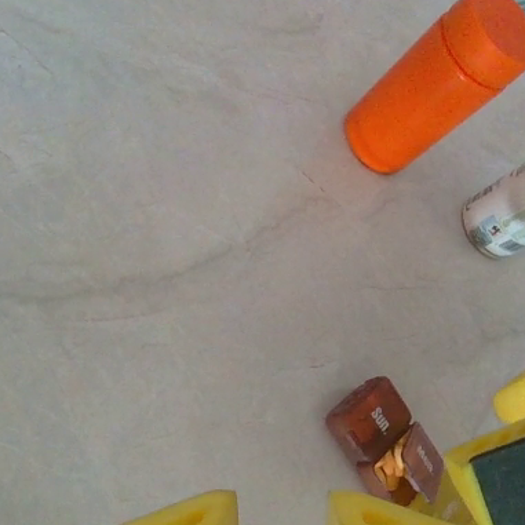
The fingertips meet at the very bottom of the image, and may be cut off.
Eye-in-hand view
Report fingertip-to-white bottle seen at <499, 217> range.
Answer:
31.7cm.
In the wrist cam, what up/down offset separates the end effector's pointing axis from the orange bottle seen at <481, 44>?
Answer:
Up by 7.6cm.
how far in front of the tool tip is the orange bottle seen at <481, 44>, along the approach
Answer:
22.7cm.
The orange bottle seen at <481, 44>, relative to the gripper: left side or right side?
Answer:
Right.
